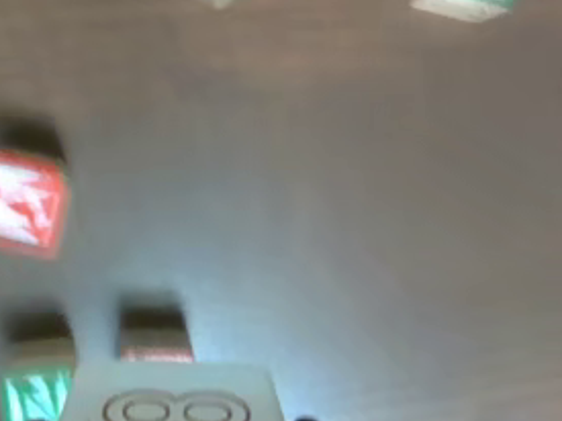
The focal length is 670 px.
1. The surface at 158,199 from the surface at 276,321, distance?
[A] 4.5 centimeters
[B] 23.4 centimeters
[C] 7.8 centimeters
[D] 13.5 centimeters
[C]
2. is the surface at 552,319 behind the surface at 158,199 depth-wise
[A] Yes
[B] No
[A]
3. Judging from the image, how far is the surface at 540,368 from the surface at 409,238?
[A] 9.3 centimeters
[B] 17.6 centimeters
[A]
